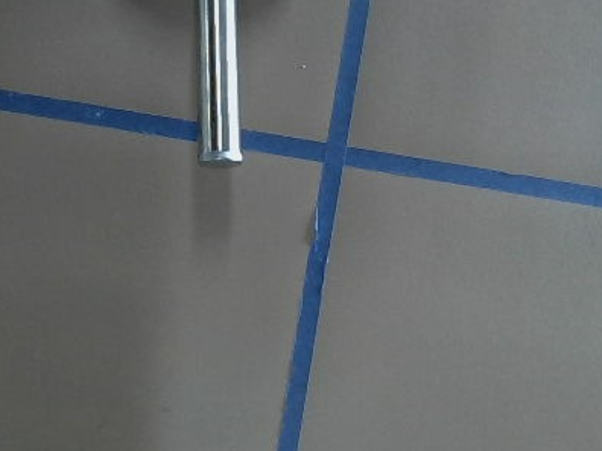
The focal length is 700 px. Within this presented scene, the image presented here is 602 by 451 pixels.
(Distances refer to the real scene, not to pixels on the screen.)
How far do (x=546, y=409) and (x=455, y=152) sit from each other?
13.8cm

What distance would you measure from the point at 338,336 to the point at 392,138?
0.337 feet

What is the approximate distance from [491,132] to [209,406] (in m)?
0.197

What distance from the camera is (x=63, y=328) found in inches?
13.38

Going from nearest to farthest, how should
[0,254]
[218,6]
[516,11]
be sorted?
[218,6]
[0,254]
[516,11]

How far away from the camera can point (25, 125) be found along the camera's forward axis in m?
0.337

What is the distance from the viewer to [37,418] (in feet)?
1.113

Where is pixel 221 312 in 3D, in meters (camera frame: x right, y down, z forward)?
(-0.039, 0.043, 0.347)

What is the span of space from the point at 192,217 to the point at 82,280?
0.061m

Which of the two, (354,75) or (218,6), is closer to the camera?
(218,6)

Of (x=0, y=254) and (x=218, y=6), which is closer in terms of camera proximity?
(x=218, y=6)

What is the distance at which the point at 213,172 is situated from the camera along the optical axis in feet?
1.134

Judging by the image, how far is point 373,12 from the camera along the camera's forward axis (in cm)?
35.2

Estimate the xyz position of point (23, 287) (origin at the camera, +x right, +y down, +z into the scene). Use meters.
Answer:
(-0.134, 0.030, 0.338)

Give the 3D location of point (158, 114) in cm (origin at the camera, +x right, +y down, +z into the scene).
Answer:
(-7.0, -5.5, 34.3)

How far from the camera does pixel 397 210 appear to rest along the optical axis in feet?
1.161

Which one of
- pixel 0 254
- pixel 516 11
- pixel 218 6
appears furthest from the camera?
pixel 516 11

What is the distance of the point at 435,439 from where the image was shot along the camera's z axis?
35.7 centimetres

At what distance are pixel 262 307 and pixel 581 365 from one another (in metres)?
0.166

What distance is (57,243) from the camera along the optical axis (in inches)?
13.35

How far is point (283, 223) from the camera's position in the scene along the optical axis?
34.9 centimetres

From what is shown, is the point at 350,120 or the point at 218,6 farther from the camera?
the point at 350,120

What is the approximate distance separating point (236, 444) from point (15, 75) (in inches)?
8.28
